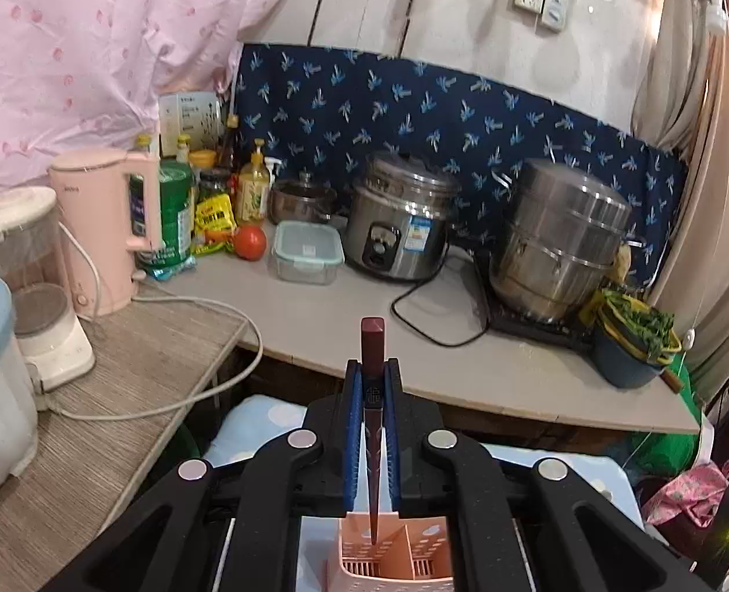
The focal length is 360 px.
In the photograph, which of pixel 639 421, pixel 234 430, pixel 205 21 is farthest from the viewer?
pixel 205 21

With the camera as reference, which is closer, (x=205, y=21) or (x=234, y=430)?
(x=234, y=430)

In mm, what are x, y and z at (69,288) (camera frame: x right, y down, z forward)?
(-424, -3, 385)

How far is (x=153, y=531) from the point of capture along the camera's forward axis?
0.163 ft

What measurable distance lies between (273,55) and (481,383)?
0.994 meters

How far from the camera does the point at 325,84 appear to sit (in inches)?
34.20

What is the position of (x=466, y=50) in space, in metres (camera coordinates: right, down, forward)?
(0.300, -0.721, 0.842)

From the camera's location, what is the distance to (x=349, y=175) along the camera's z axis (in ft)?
3.332

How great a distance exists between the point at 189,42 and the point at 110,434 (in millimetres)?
832

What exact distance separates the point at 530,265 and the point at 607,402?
33.9 centimetres

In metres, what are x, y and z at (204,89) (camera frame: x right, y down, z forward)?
(-0.458, -0.576, 0.815)

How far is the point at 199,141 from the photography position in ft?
2.785

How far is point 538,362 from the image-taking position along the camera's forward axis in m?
0.672

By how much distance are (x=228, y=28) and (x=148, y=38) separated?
0.251 metres

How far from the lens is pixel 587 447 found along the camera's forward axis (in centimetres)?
74.9

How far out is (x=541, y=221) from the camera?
0.630 meters

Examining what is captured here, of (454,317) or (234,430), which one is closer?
(234,430)

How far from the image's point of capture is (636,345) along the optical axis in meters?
0.571

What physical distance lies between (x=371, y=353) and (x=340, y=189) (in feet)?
3.268

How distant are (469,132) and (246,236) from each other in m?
0.638

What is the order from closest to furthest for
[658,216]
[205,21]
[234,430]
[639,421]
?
[234,430], [639,421], [205,21], [658,216]

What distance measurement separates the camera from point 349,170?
100.5cm

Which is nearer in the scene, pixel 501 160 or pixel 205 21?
pixel 205 21
